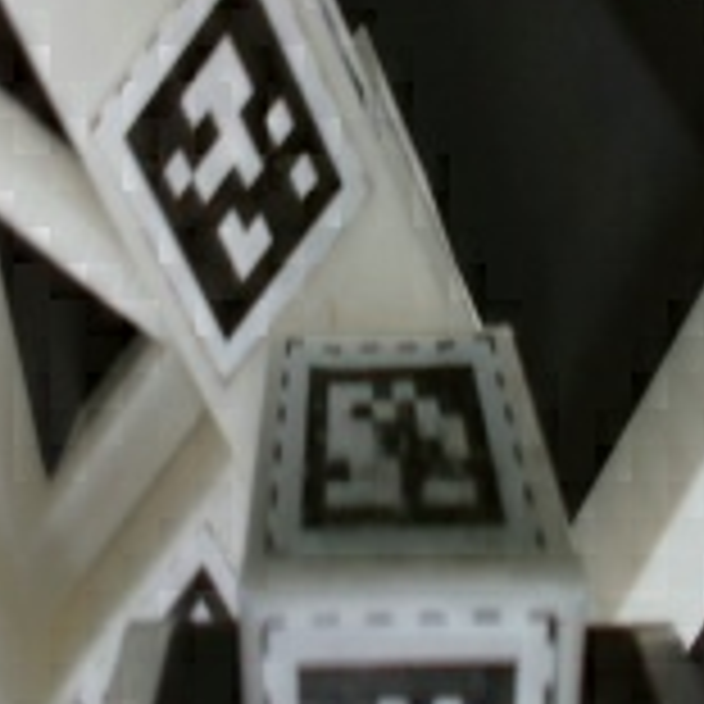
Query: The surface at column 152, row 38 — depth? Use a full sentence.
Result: Measured from the camera, the surface at column 152, row 38 is 0.097 metres away.
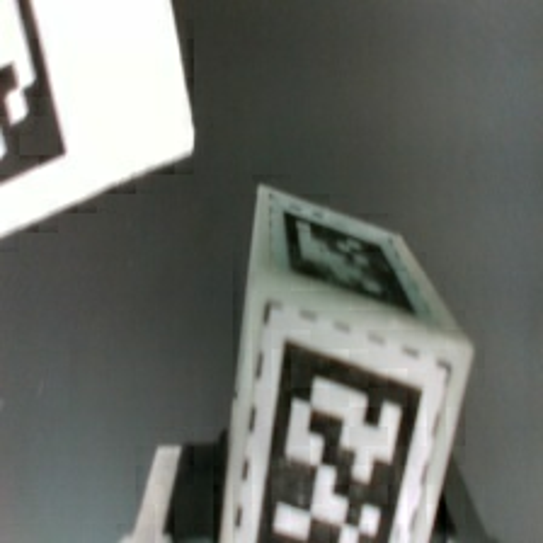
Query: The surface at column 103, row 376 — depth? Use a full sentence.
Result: Measured from the camera, the surface at column 103, row 376 is 0.163 metres away.
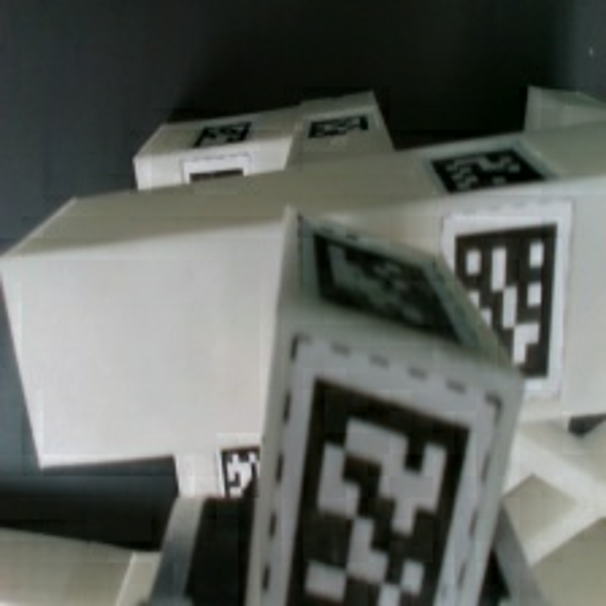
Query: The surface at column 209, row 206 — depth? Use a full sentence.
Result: Measured from the camera, the surface at column 209, row 206 is 0.099 metres away.
